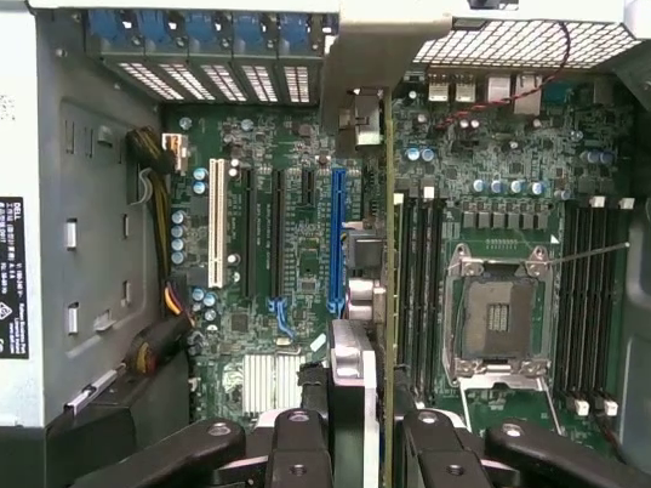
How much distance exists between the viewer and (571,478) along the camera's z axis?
0.288ft

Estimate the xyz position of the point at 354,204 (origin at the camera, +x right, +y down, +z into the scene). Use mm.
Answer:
(20, -27, 329)

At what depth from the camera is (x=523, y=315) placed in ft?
1.112

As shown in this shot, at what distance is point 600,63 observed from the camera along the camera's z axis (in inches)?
10.94

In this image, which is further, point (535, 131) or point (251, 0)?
point (535, 131)

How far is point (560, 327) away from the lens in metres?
0.337

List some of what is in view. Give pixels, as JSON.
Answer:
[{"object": "gpu", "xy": [389, 221]}]

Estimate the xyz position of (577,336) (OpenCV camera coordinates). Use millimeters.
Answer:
(180, 66, 339)

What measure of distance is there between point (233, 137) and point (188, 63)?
0.324 ft

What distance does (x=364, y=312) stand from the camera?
0.459 feet

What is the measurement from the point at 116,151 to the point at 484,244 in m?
0.243

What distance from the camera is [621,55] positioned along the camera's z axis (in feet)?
0.857

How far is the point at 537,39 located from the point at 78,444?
0.289m

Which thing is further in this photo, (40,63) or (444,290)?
(444,290)

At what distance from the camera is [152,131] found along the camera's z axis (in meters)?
0.262

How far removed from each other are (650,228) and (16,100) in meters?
0.371

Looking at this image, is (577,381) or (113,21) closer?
(113,21)

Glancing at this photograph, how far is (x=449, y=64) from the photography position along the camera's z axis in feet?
0.947
